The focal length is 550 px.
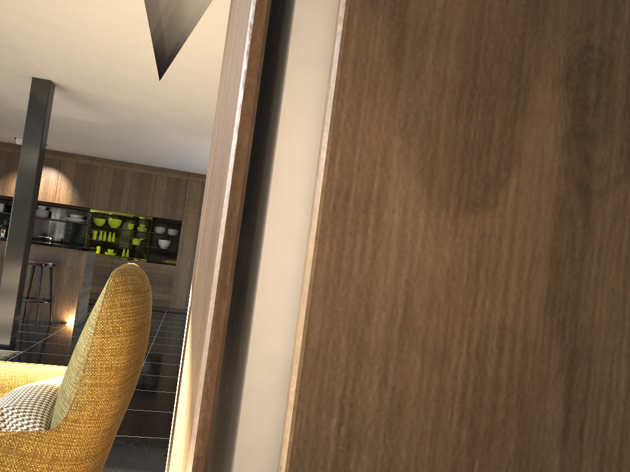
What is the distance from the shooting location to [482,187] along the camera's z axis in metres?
0.41

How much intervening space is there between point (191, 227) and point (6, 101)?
436 centimetres

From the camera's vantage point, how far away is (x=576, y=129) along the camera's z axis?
0.43 m

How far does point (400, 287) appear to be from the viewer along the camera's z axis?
394 mm

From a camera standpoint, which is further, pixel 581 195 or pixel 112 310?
pixel 112 310

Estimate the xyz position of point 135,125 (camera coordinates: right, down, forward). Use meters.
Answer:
(-2.31, -1.53, 7.03)

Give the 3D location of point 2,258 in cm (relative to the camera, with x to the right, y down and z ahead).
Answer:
(-411, 20, 718)

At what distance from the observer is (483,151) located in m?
0.41

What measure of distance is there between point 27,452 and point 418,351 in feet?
4.19

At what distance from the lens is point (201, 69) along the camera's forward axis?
459cm

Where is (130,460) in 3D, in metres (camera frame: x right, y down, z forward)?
(-1.00, 1.17, 2.95)

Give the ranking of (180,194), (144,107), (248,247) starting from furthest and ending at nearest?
(180,194) → (144,107) → (248,247)

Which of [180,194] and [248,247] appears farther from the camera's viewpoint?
[180,194]

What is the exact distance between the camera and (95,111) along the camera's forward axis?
21.6ft

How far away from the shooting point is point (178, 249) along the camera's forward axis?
11245 mm

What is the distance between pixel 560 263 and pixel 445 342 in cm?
11

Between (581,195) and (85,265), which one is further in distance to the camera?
(85,265)

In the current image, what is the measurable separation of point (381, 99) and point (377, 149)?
1.5 inches

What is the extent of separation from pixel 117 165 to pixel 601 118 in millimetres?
10665

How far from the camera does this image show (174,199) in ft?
34.3

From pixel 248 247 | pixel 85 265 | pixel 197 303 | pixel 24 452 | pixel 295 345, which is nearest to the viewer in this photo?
pixel 295 345

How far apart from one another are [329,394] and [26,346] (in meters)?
5.97

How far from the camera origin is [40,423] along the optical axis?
1468 millimetres
